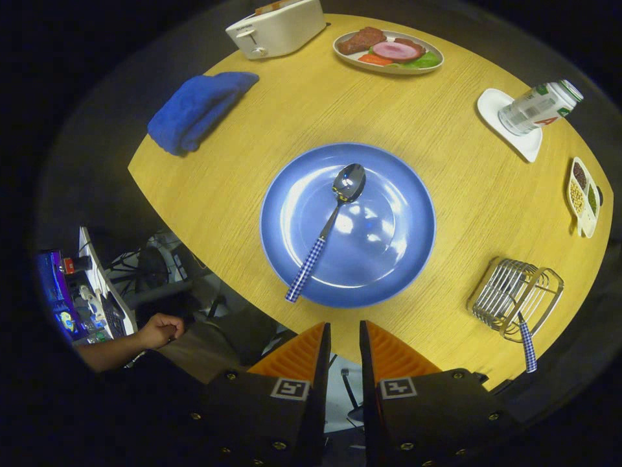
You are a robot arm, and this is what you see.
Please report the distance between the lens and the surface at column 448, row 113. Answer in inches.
roughly 8.6 inches
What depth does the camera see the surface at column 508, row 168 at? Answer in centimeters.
roughly 19.6 centimeters
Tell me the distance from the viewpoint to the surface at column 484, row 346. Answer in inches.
roughly 8.1 inches
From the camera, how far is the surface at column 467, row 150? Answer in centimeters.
roughly 21.4 centimeters
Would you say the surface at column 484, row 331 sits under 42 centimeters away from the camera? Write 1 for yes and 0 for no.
1
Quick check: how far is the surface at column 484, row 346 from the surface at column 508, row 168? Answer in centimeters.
roughly 32.9 centimeters
